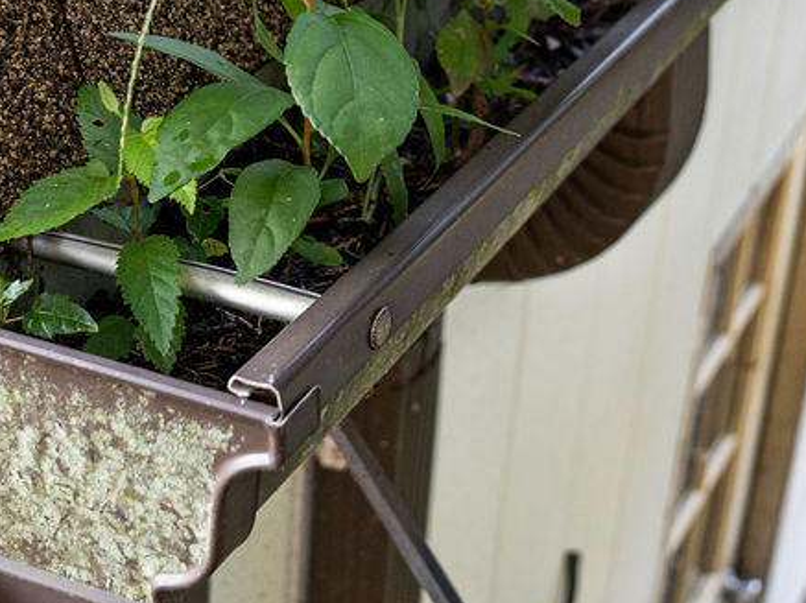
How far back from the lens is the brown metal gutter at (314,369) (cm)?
I'd estimate 82.9 cm.
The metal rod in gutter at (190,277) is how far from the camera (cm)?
The camera is 89.3 cm from the metal rod in gutter at (190,277).
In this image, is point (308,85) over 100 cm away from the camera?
no
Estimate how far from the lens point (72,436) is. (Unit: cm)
That's 83.5 cm.
